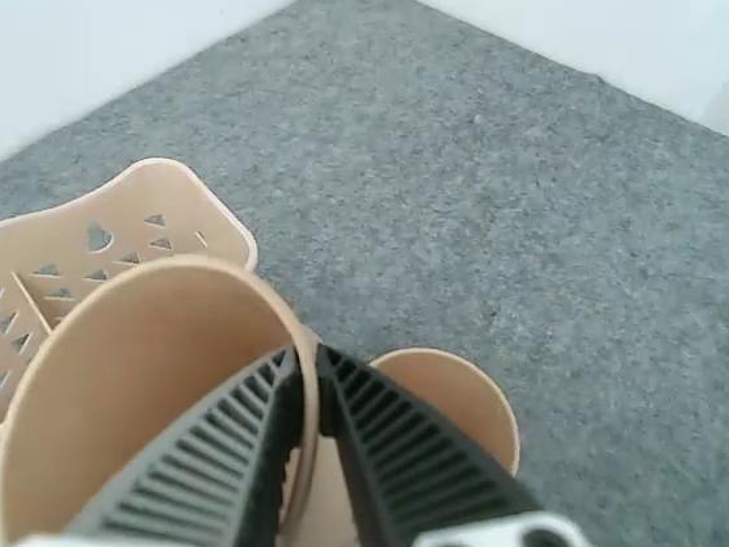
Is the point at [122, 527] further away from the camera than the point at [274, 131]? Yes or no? No.
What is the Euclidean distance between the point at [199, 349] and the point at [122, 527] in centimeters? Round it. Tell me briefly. Around 9 centimetres.
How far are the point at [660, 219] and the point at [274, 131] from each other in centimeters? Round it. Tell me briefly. Roughly 32 centimetres in a straight line.
